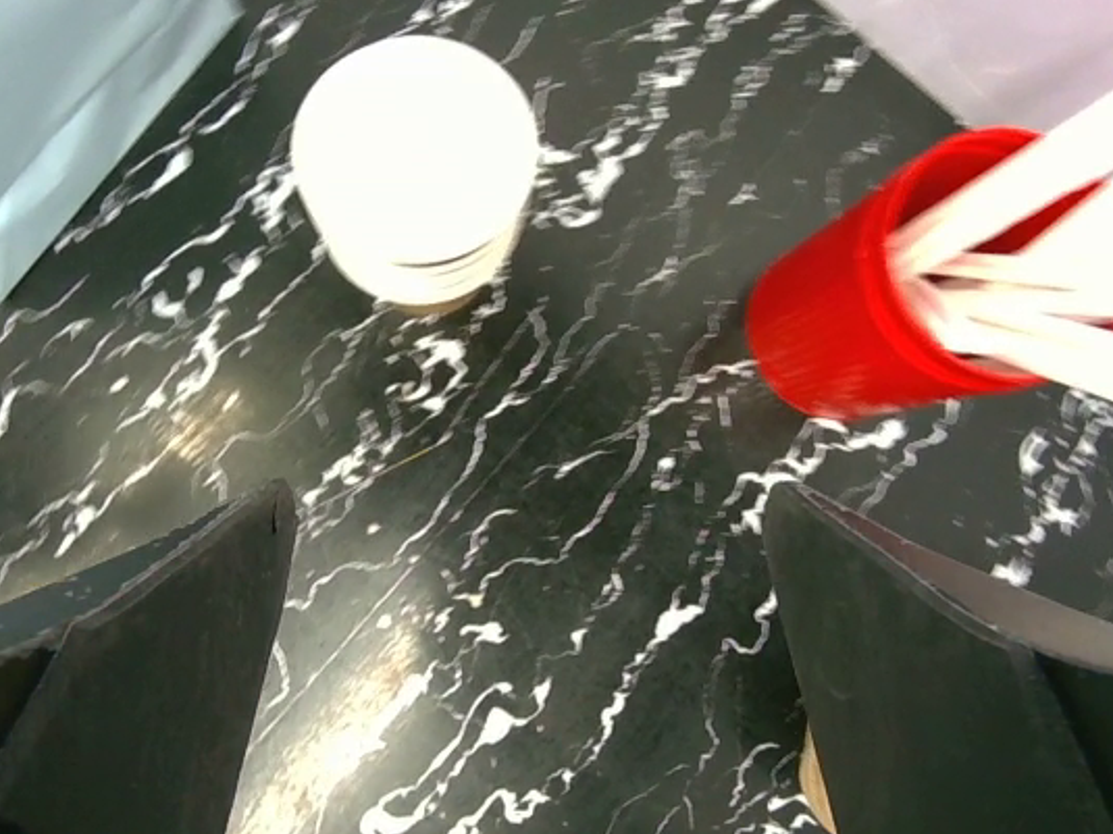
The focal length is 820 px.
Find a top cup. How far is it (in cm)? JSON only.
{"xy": [415, 134], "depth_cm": 30.4}
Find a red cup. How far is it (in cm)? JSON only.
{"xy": [841, 346], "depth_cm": 37.1}
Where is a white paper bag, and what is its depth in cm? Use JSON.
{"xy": [40, 13], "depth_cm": 32.6}
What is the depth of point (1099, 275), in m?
0.32
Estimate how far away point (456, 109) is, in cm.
30.7
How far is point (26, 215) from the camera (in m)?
0.40
